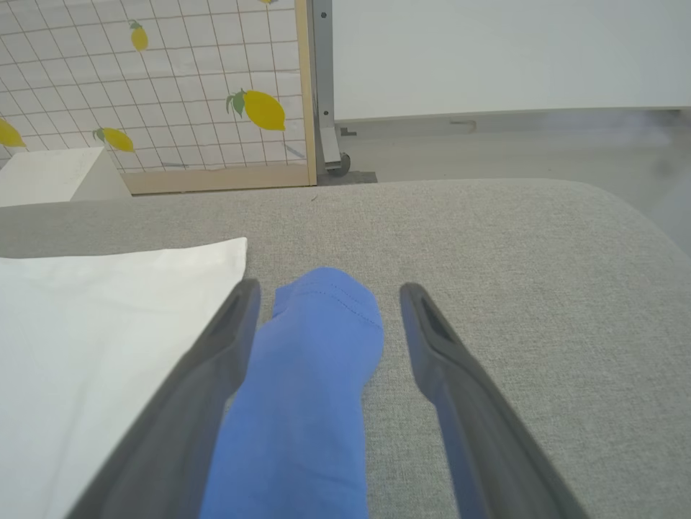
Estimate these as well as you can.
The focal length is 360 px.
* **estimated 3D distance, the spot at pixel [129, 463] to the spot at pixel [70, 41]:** 83 cm
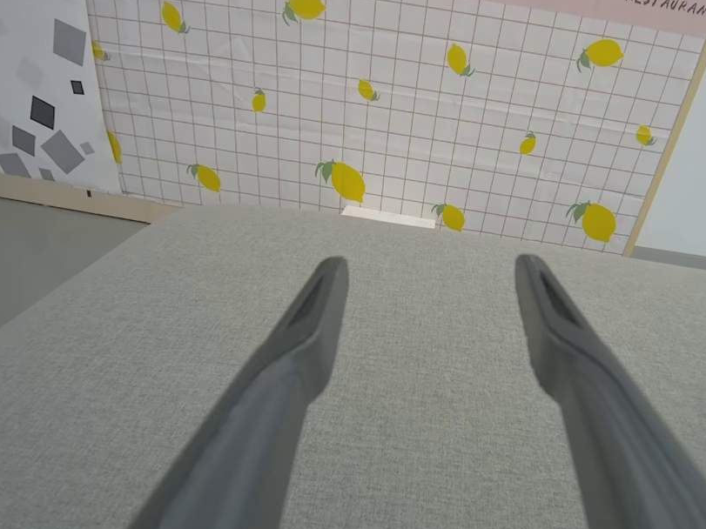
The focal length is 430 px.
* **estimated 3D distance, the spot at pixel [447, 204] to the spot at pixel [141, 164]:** 75 cm
